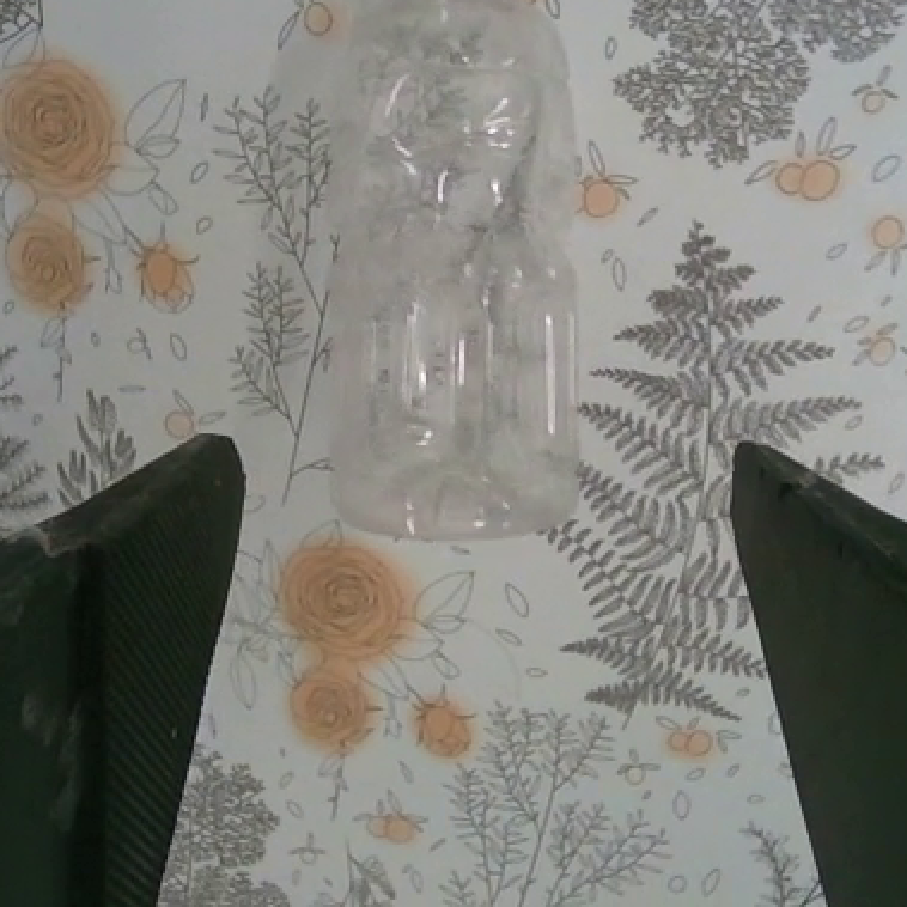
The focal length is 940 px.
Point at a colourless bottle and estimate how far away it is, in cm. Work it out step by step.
Location: (448, 242)
Endpoints: (330, 206), (569, 204)
Size in the image = sqrt((569 - 330)^2 + (206 - 204)^2) = 239 px
Actual size ≈ 7.0 cm
Depth = focal length * actual size / size in the image = 940 * 7.0 / 239 = 27.5 cm
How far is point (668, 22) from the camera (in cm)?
25.3
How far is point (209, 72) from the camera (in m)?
0.271
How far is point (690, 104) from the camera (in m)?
0.257
